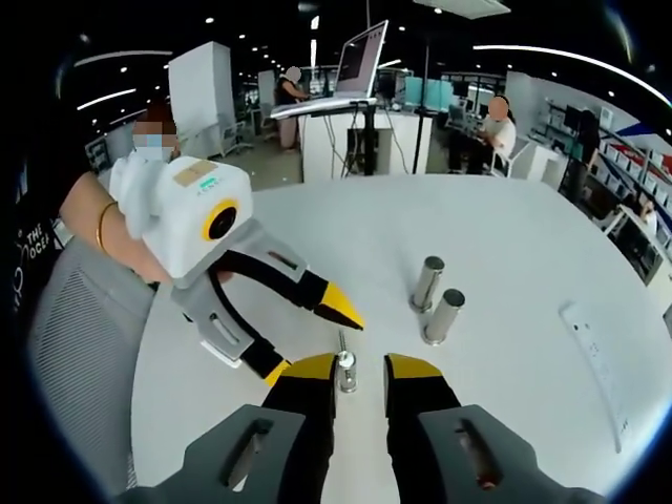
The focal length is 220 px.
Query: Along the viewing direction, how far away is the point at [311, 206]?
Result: Roughly 392 millimetres
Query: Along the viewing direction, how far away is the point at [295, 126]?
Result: Roughly 2939 millimetres
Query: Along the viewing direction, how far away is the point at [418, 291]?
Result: Roughly 217 millimetres
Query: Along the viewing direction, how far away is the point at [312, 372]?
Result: Roughly 89 millimetres
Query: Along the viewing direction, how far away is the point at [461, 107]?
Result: Roughly 3251 millimetres
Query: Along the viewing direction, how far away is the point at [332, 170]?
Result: Roughly 1867 millimetres
